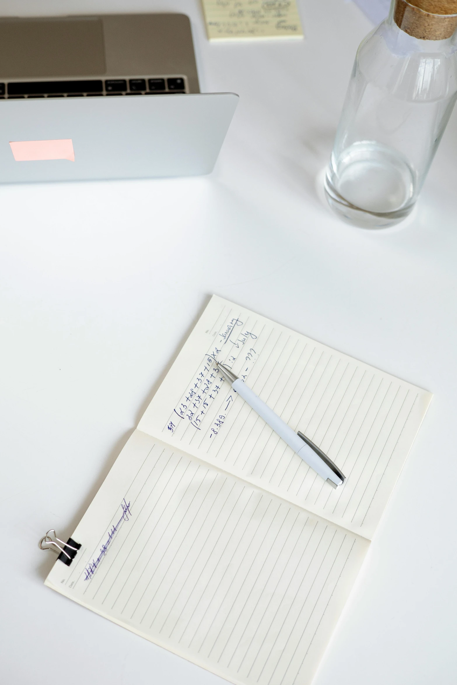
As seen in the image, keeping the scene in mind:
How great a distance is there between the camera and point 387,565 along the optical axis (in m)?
0.59

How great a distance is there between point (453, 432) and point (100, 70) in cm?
62

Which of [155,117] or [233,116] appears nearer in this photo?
[155,117]

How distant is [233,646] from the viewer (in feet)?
1.78

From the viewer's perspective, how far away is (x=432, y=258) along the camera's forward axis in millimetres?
768

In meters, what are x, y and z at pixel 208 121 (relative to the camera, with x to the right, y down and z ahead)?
(-0.02, -0.25, 0.69)

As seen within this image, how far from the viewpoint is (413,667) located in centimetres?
56

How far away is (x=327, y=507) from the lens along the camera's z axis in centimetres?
60

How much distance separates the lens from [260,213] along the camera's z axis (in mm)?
781

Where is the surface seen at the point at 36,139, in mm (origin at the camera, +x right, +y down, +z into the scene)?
(-215, -228, 670)

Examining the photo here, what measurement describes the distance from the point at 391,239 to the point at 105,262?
1.20 feet

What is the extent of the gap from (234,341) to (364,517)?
24 cm

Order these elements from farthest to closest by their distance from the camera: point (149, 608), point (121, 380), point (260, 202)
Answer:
1. point (260, 202)
2. point (121, 380)
3. point (149, 608)

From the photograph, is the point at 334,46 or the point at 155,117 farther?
the point at 334,46

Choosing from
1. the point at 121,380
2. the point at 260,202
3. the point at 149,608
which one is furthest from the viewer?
the point at 260,202

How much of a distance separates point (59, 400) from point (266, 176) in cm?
41

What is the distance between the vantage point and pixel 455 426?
663 millimetres

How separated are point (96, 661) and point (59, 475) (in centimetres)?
17

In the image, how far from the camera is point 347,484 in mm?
615

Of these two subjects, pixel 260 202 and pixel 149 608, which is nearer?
pixel 149 608

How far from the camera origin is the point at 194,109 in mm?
661

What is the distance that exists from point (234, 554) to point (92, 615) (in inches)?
5.6

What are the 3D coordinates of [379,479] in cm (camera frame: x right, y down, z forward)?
(16, 14, 62)
